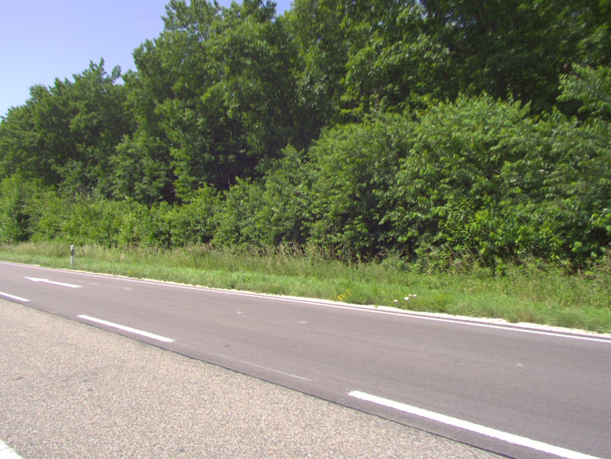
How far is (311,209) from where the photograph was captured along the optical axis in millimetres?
15547

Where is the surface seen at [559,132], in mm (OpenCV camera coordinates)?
(6179, -2318, 11148)

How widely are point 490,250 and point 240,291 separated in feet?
21.6

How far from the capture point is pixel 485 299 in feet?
28.9

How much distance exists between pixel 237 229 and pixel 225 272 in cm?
454

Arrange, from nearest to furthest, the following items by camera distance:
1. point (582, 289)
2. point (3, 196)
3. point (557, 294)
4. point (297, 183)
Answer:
point (582, 289) < point (557, 294) < point (297, 183) < point (3, 196)

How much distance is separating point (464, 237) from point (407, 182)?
2.15 meters

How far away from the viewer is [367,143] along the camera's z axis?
13.7 meters

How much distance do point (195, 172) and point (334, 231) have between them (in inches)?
1234

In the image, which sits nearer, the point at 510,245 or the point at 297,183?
the point at 510,245

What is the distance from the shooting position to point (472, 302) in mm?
8592

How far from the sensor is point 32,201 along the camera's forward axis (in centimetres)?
3808

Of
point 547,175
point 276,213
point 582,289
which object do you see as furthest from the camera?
point 276,213

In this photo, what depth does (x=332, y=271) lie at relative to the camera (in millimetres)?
12511

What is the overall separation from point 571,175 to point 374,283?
5.27 meters

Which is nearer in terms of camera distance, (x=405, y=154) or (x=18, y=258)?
(x=405, y=154)

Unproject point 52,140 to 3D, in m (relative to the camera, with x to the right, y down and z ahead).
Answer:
(-32.20, -11.08, 51.10)

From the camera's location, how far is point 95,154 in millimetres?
44647

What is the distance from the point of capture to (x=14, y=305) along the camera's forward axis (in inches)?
369

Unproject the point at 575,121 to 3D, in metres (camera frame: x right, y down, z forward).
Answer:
(7.00, -2.75, 11.92)

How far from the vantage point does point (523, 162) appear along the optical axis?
468 inches

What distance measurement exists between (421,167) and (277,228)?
6.15 metres

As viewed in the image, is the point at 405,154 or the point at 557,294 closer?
the point at 557,294
